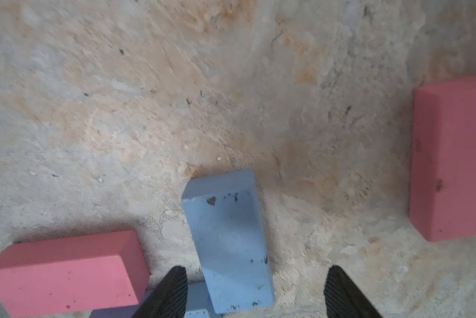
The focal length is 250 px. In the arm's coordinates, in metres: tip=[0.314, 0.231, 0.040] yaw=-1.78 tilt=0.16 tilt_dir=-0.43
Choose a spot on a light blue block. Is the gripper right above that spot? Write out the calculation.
Light blue block: pixel (228, 242)
Going straight down, the gripper lands at: (254, 251)
Error right in the picture: about -0.011 m
Error up in the picture: about 0.004 m
Picture right, in the arm's axes = (cos(yaw), sin(yaw)) = (cos(-1.78), sin(-1.78)) = (-0.208, -0.978)
Picture up, in the arm's axes = (-sin(yaw), cos(yaw)) = (0.978, -0.208)
Move = error right * picture right + error up * picture up = -0.011 * (-0.208, -0.978) + 0.004 * (0.978, -0.208) = (0.006, 0.010) m
New position = tip + move = (0.314, 0.231) + (0.006, 0.010) = (0.320, 0.241) m
Length of the move = sqrt(0.006^2 + 0.010^2) = 0.012 m
Lined up (within 0.02 m)? 0.012 < 0.02, so yes
